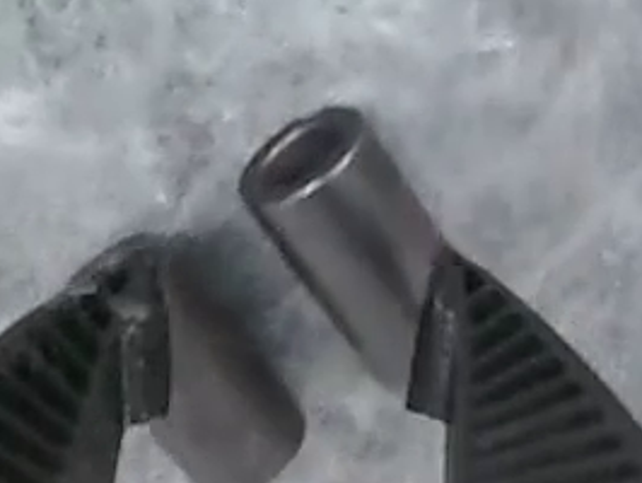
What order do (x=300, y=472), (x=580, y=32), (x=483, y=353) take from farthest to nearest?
(x=300, y=472)
(x=580, y=32)
(x=483, y=353)

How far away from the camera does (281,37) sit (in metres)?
0.131

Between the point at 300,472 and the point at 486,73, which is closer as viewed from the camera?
the point at 486,73

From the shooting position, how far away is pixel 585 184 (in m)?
0.146

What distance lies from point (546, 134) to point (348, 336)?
3.6 cm

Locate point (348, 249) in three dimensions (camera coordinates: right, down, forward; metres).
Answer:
(0.003, 0.001, 0.132)

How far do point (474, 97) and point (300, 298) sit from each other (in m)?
0.037

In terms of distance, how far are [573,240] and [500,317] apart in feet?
0.123

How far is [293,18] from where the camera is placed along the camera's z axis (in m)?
0.129

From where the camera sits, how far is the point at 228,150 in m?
0.138

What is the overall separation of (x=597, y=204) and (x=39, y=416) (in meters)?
0.081

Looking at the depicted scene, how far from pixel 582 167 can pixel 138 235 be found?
5.9 centimetres

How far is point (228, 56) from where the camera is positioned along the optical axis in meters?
0.131

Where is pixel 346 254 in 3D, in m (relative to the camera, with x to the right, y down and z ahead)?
(0.003, 0.002, 0.132)

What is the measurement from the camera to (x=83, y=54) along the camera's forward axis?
0.427 ft

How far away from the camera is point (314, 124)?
0.440ft

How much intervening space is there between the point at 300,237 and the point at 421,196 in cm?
2.1

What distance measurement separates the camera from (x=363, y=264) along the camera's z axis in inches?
5.24

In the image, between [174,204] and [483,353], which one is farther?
[174,204]

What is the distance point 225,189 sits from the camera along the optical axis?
0.462 ft

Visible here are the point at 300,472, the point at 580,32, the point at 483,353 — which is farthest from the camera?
the point at 300,472

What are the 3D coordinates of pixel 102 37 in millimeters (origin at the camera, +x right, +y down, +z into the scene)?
(-26, -25, 129)

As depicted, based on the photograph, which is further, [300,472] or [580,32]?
[300,472]
